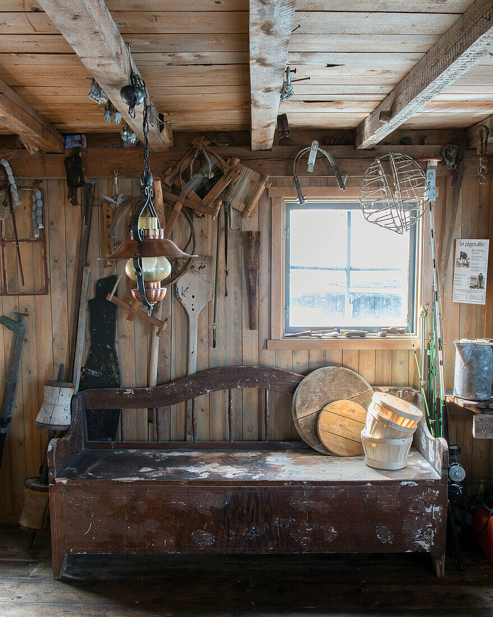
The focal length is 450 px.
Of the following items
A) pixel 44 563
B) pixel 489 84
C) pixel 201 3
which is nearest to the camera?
pixel 201 3

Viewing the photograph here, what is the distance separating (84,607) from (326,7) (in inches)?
120

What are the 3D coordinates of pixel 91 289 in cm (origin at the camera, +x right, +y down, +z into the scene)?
(-110, -13, 321)

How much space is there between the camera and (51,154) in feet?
10.3

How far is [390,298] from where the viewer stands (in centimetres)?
329

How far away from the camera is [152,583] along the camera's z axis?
262cm

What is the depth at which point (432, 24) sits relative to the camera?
1.74m

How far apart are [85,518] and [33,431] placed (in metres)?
0.96

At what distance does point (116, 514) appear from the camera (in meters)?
2.62

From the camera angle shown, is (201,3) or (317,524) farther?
(317,524)

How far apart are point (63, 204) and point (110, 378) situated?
127 cm

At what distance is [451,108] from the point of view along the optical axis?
106 inches

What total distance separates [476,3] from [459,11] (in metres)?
0.09

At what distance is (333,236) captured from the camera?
10.7ft

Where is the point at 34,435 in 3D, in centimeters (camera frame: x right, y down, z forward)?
(-153, 92, 328)

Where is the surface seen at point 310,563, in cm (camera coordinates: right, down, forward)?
(40, 158, 280)

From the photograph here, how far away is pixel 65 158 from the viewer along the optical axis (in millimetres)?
3117

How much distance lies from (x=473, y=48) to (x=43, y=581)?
3.40 metres

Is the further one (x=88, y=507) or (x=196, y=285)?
(x=196, y=285)

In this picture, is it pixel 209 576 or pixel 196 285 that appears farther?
pixel 196 285

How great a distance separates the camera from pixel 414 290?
10.7ft

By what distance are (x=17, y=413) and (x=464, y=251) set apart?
11.1 ft

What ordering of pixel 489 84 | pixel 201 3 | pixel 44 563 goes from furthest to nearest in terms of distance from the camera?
pixel 44 563
pixel 489 84
pixel 201 3
